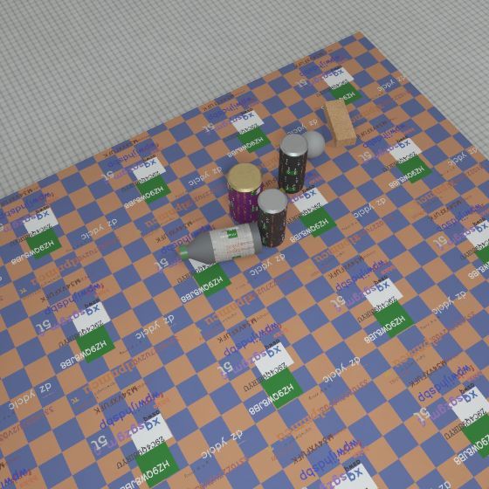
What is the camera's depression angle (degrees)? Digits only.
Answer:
61
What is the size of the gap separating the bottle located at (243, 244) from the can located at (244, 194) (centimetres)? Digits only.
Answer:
1.7
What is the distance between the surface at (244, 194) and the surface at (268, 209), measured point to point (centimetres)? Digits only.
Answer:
6.8
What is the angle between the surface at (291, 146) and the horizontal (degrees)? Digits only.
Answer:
0
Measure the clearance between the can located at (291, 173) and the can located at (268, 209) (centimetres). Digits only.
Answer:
7.8
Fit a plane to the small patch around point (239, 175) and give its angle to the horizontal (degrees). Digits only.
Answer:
0
